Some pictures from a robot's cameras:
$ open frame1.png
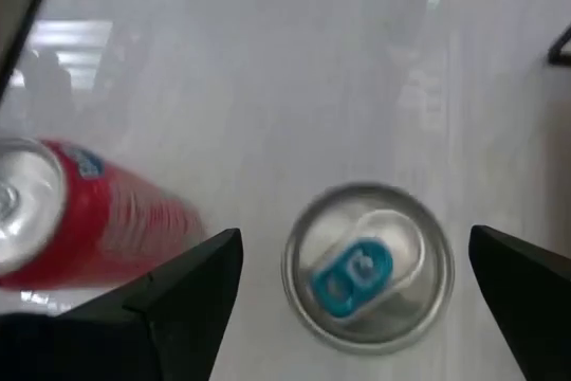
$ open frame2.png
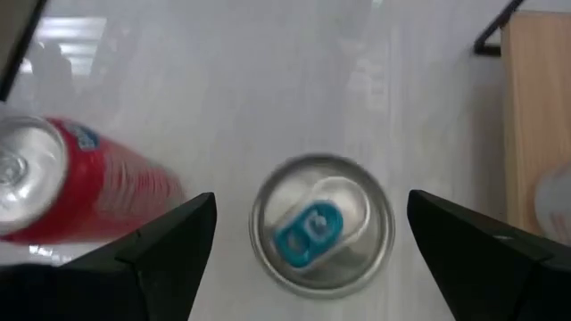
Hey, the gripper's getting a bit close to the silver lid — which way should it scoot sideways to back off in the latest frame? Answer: Right.
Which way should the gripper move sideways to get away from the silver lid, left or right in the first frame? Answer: Right.
